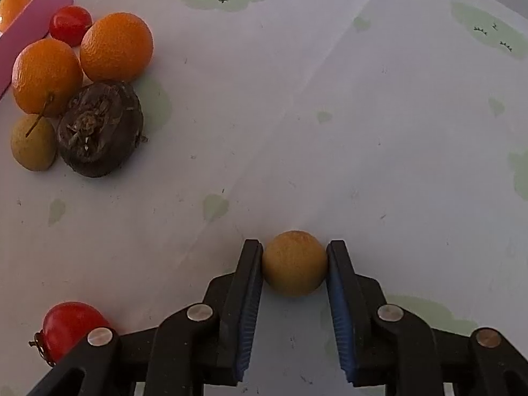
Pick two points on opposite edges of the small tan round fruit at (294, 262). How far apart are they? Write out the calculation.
Physical size ≈ 2.4 cm
Edge pixels: (294, 230), (294, 297)
Size in pixels = 297 - 230 = 67 px
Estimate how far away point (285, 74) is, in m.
0.160
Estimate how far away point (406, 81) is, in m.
0.162
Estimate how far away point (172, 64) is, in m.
0.162
